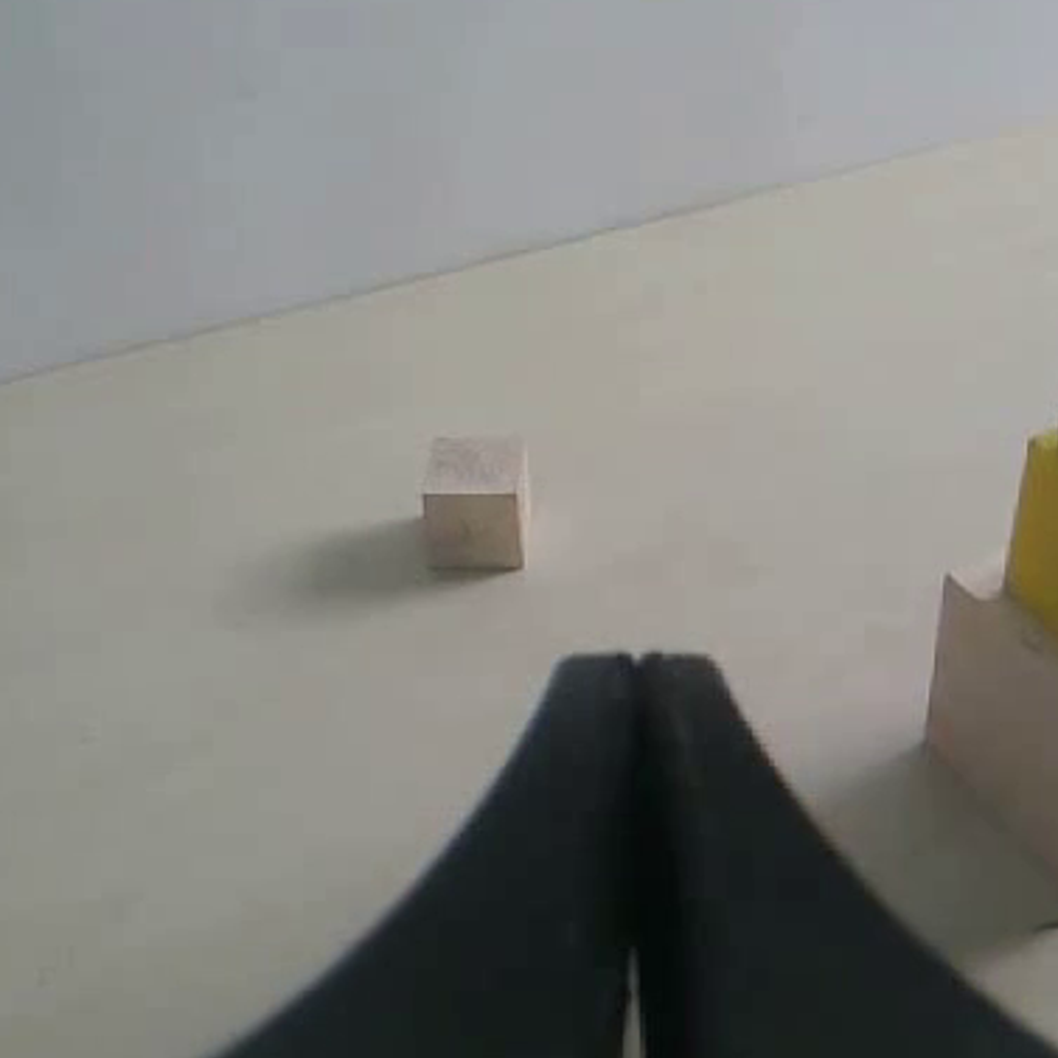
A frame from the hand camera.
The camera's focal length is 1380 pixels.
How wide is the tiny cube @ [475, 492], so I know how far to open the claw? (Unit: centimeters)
4.1 cm.

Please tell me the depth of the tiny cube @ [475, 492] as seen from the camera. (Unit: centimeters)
55.0 cm.

